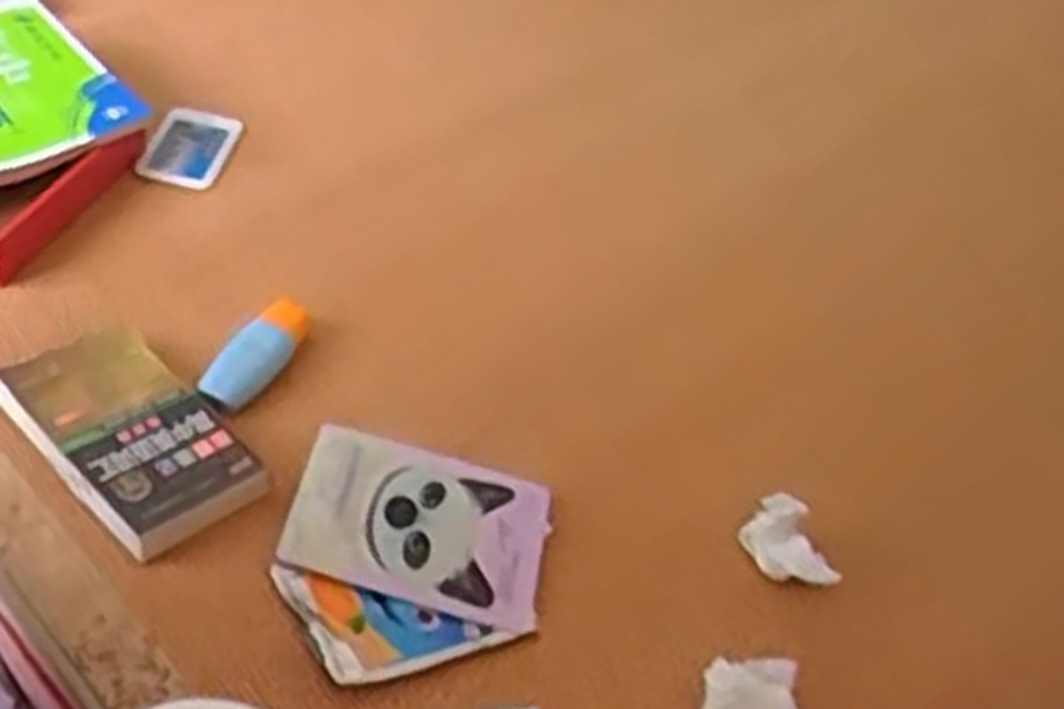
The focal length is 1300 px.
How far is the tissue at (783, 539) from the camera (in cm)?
84.0
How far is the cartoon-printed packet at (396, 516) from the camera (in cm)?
82.8
